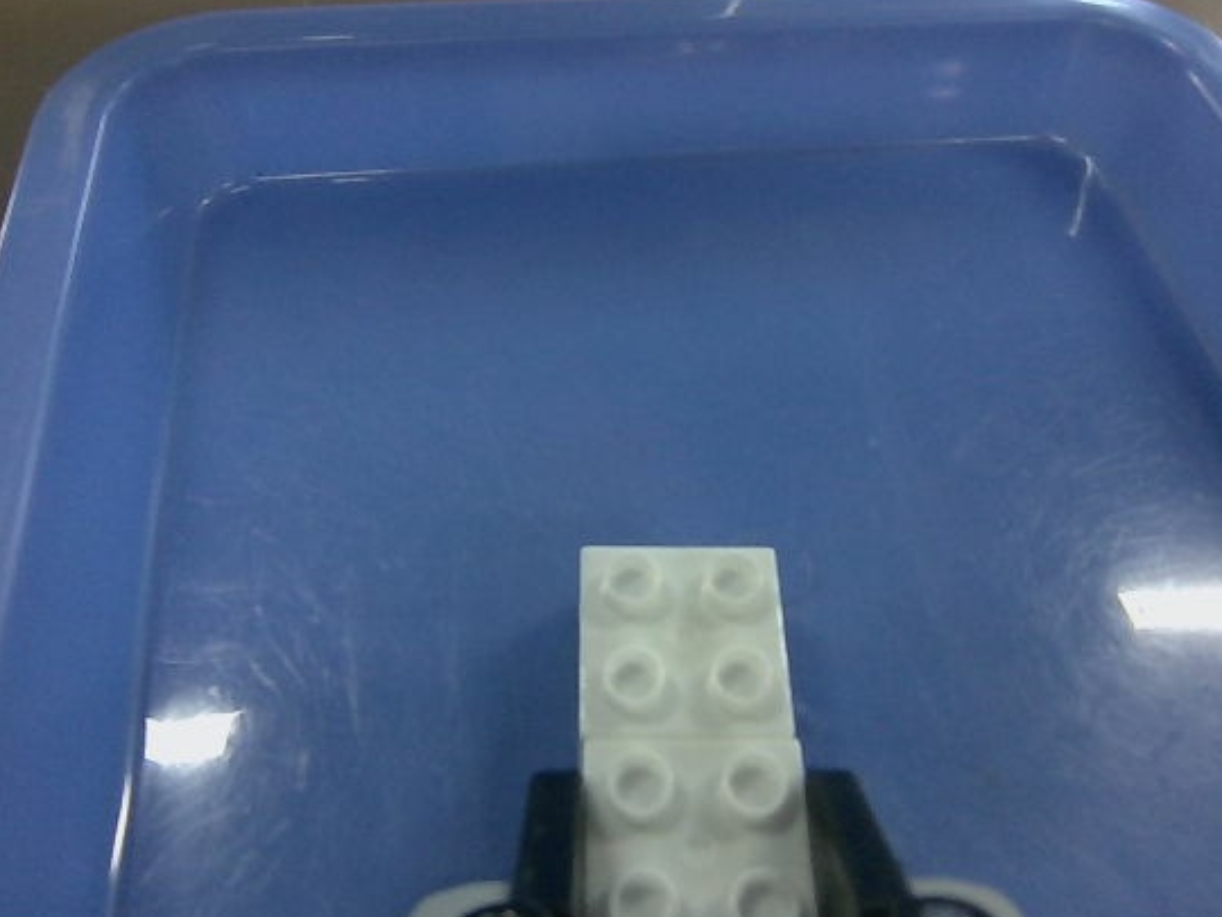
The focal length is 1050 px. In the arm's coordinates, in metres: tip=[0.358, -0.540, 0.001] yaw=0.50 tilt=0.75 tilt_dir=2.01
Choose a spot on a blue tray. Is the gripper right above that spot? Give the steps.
Blue tray: pixel (931, 290)
Going straight down, the gripper lands at: (695, 845)
Gap right in the picture: about 0.059 m
Gap up in the picture: about 0.122 m
Picture right, in the arm's axes = (cos(yaw), sin(yaw)) = (cos(0.50), sin(0.50)) = (0.878, 0.479)
Picture up, in the arm's axes = (-sin(yaw), cos(yaw)) = (-0.479, 0.878)
Move = gap right * picture right + gap up * picture up = 0.059 * (0.878, 0.479) + 0.122 * (-0.479, 0.878) = (-0.007, 0.135) m
Goal = tip + move = (0.358, -0.540) + (-0.007, 0.135) = (0.351, -0.405) m
Length of the move = sqrt((-0.007)^2 + 0.135^2) = 0.135 m
Lined up (within 0.02 m)? 0.135 >= 0.02, so no
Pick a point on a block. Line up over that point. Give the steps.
Block: pixel (684, 650)
Going straight down, the gripper lands at: (695, 845)
Gap right in the picture: about -0.003 m
Gap up in the picture: about 0.023 m
Picture right, in the arm's axes = (cos(yaw), sin(yaw)) = (cos(0.50), sin(0.50)) = (0.878, 0.479)
Picture up, in the arm's axes = (-sin(yaw), cos(yaw)) = (-0.479, 0.878)
Move = gap right * picture right + gap up * picture up = -0.003 * (0.878, 0.479) + 0.023 * (-0.479, 0.878) = (-0.014, 0.019) m
Goal = tip + move = (0.358, -0.540) + (-0.014, 0.019) = (0.344, -0.521) m
Length of the move = sqrt((-0.014)^2 + 0.019^2) = 0.024 m
Already lined up (within 0.02 m)? 0.024 >= 0.02, so no
